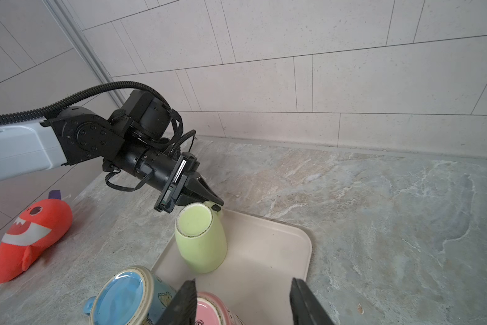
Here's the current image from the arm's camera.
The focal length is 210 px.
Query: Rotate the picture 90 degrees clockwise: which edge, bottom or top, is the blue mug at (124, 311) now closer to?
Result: top
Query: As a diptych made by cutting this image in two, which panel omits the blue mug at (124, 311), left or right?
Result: right
